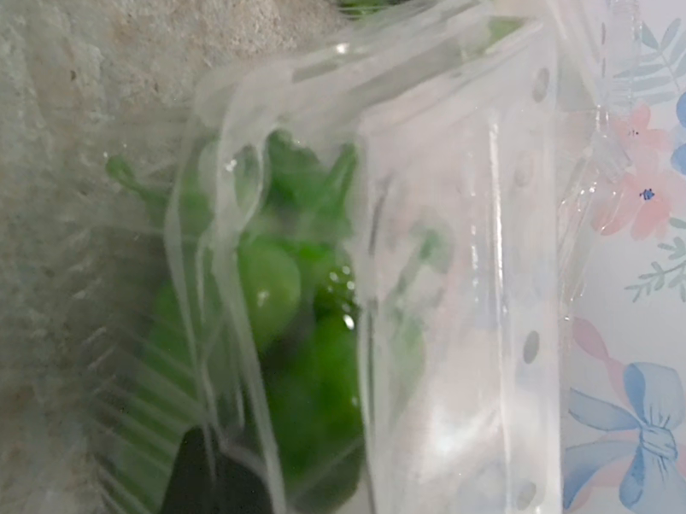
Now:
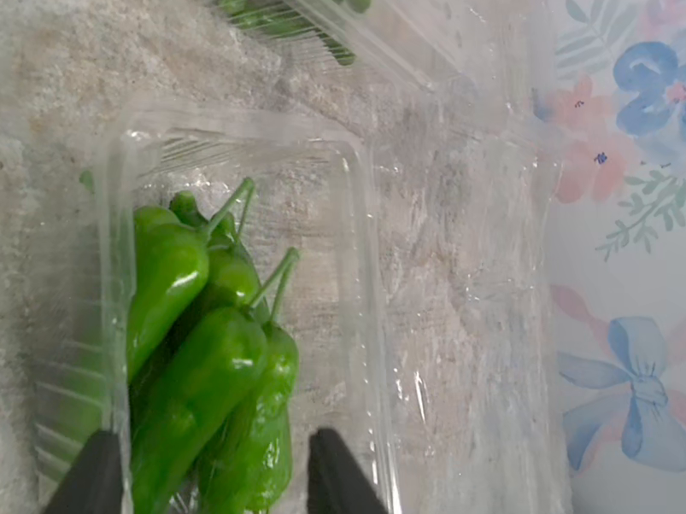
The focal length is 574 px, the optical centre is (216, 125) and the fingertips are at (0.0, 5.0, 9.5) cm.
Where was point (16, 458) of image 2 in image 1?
[45, 459]
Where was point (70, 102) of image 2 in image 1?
[163, 12]
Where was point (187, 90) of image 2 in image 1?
[288, 30]
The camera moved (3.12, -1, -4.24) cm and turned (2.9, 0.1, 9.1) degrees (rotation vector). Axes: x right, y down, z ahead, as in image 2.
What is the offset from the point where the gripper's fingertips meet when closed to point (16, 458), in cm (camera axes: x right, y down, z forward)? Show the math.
Match in image 1: (45, 459)
Lens distortion: small
Without the rotation = (45, 459) rotated by (-2.9, -0.1, -9.1) degrees = (97, 523)
Shift in x = 97 - 16 = 81 px
Pixels from centre = 97 - 216 = -119 px
Depth = (focal length * move right - pixels from centre * move ahead) / shift = (574 * 3.12 - (-119) * (-4.24)) / 81 = (1790.88 - 504.56) / 81 = 1286.32 / 81 = 15.9 cm
Right of the camera ≈ -5.5 cm
Down from the camera ≈ 8.7 cm
From the fingertips = (right, down, depth) - fingertips = (-5.5, 8.7, 15.9) - (0.0, 5.0, 9.5) = (-5.5, 3.7, 6.4) cm
Between the fingers? no
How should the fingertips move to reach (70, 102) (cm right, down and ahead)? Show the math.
Match in image 1: (163, 12)
Lens distortion: small
Without the rotation = (163, 12) rotated by (-2.9, -0.1, -9.1) degrees = (148, 52)
Shift in x = 148 - 70 = 78 px
Pixels from centre = 148 - 216 = -68 px
Depth = (focal length * move right - pixels from centre * move ahead) / shift = (574 * 3.12 - (-68) * (-4.24)) / 78 = (1790.88 - 288.32) / 78 = 1502.56 / 78 = 19.3 cm
Right of the camera = (x - centre x) * depth / focal length = (70 - 216) * 19.3 / 574 = -4.9 cm
Down from the camera = (y - centre y) * depth / focal length = (102 - 125) * 19.3 / 574 = -0.8 cm
From the fingertips = (right, down, depth) - fingertips = (-4.9, -0.8, 19.3) - (0.0, 5.0, 9.5) = (-4.9, -5.8, 9.8) cm
Between the fingers? no
